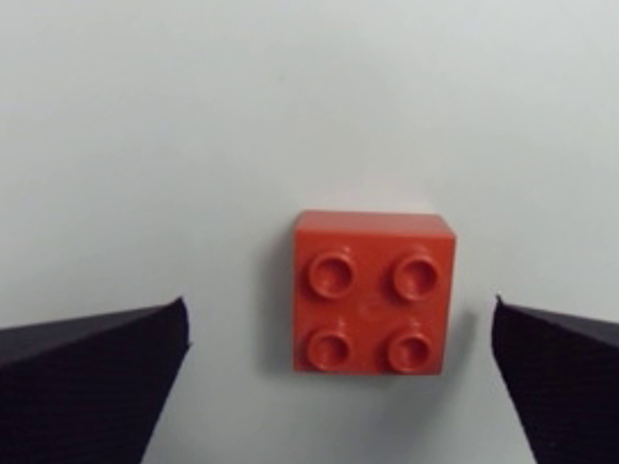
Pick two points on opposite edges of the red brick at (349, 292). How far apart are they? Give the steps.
True size ≈ 3.1 cm
Edge pixels: (294, 291), (449, 296)
Size in the image = √((449 - 294)² + (296 - 291)²) = 155 px
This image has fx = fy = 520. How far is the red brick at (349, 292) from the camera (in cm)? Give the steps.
Depth = focal length × true size / size in the image = 520 × 3.1 / 155 = 10.4 cm
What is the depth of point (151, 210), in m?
0.119
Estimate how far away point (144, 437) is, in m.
0.084
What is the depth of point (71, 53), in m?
0.113
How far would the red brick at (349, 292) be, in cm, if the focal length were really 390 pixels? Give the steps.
Depth = focal length × true size / size in the image = 390 × 3.1 / 155 = 7.8 cm
